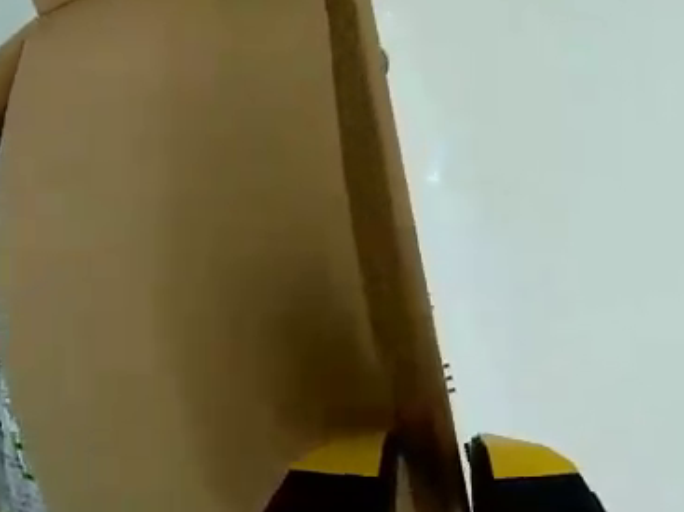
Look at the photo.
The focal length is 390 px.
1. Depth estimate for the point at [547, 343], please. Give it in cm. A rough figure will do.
17 centimeters
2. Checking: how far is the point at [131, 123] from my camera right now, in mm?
143 millimeters
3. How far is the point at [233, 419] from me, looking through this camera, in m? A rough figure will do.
0.13 meters
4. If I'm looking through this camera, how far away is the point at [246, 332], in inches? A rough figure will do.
5 inches
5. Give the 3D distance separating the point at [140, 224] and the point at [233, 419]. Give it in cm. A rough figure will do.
8 centimeters
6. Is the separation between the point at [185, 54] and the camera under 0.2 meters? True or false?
true
